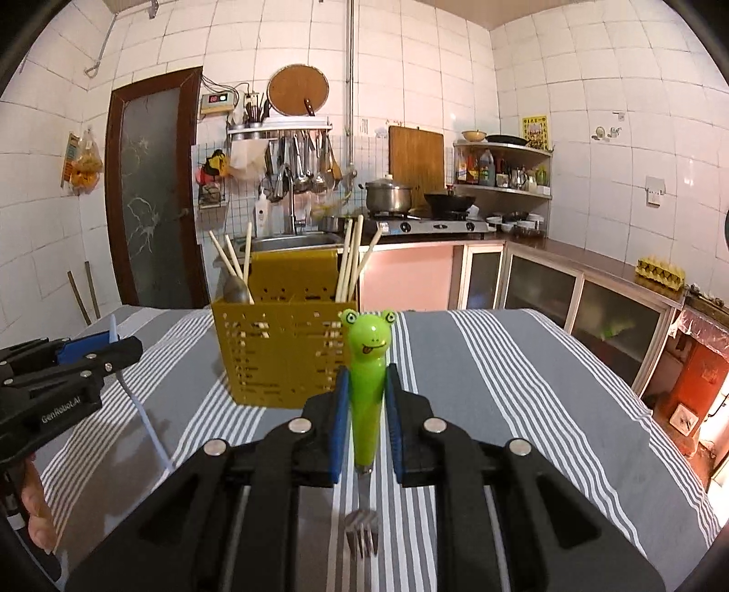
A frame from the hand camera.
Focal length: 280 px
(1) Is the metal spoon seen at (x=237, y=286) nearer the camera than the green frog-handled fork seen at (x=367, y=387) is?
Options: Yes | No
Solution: No
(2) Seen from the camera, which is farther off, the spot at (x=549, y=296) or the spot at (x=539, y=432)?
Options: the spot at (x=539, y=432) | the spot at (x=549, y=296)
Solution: the spot at (x=549, y=296)
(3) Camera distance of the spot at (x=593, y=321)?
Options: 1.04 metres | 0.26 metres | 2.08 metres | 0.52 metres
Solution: 1.04 metres
